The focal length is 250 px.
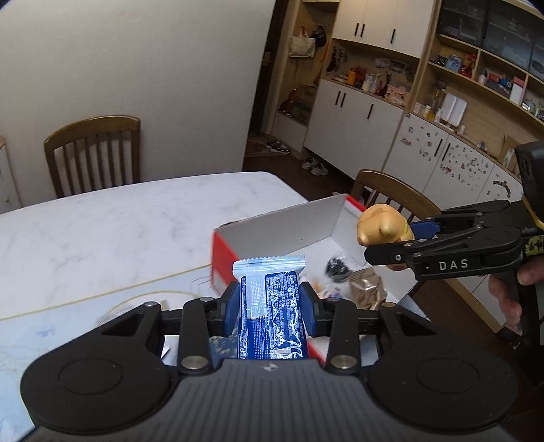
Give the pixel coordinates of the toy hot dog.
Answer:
(382,226)

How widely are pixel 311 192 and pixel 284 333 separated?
220.5 cm

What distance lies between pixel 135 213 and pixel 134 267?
5.73 inches

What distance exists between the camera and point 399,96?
1.756 meters

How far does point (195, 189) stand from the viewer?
571 millimetres

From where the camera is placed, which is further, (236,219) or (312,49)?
(312,49)

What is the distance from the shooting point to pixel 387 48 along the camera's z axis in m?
1.544

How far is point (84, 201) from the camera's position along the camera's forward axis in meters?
0.454

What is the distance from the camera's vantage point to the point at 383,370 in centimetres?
5.2

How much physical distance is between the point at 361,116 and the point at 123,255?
217.0cm

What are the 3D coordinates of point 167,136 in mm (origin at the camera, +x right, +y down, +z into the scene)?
(-491, -430, 1100)

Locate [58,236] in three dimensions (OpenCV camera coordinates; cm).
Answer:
(-40.5, 1.9, 36.5)

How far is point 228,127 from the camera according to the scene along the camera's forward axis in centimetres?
125.5

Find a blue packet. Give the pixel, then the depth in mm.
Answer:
(270, 319), 138 mm

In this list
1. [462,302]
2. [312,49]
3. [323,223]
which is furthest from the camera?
[312,49]

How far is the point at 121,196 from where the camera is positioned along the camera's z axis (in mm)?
496

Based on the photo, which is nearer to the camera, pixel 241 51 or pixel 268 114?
pixel 241 51

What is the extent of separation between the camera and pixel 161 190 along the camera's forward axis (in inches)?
21.40

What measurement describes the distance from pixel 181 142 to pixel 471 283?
7.071ft
